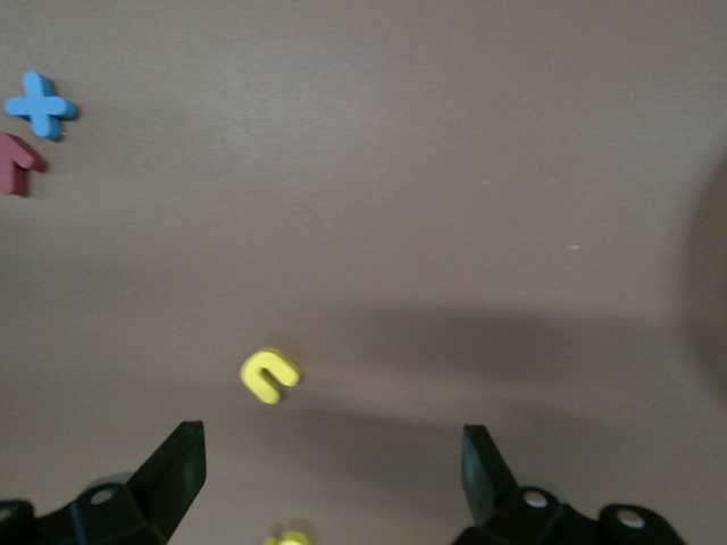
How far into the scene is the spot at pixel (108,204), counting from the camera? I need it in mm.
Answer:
225
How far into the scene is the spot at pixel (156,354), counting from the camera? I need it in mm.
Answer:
234
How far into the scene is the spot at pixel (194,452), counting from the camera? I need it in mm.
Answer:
142
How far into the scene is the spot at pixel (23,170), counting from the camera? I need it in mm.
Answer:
224
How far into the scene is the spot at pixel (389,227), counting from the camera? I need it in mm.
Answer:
219
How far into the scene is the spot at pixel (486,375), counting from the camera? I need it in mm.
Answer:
225
